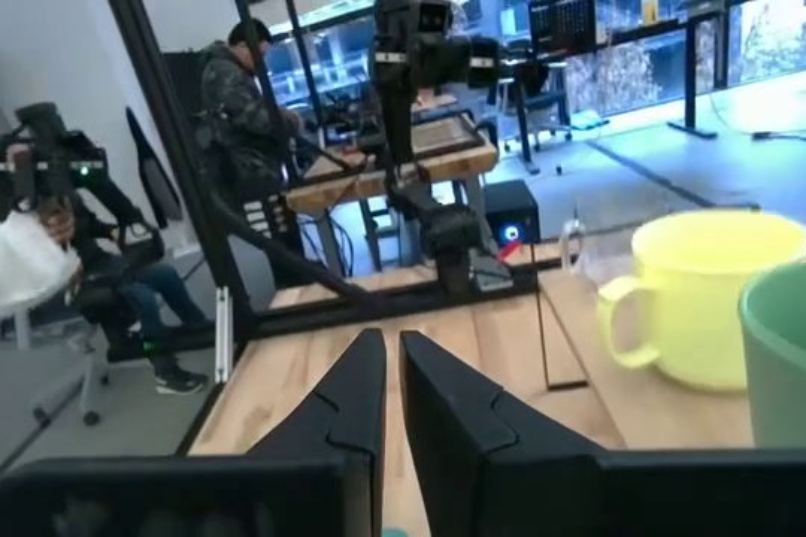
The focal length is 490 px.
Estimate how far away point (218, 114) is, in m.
1.99
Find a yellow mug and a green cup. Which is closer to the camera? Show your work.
Yellow mug: at (700, 299), depth ≈ 26.9 cm
Green cup: at (793, 351), depth ≈ 15.4 cm
Depths: 15.4 < 26.9
Closer to the camera: green cup
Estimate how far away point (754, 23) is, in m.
3.98
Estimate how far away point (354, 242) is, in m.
2.03
